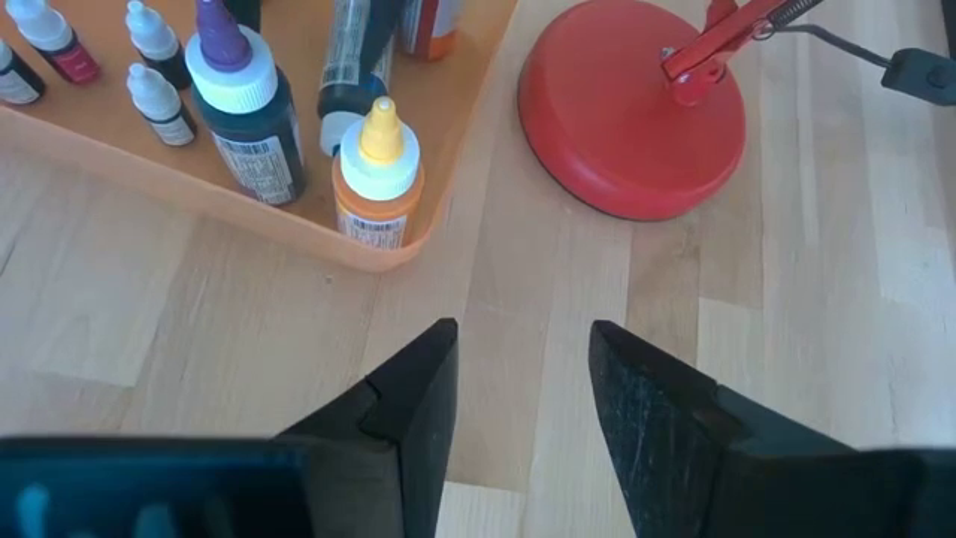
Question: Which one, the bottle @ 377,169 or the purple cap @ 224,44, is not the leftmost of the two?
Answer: the bottle

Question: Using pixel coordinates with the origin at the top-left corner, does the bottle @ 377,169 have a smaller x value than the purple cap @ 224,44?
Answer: no

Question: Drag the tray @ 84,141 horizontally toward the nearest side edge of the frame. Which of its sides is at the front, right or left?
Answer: left

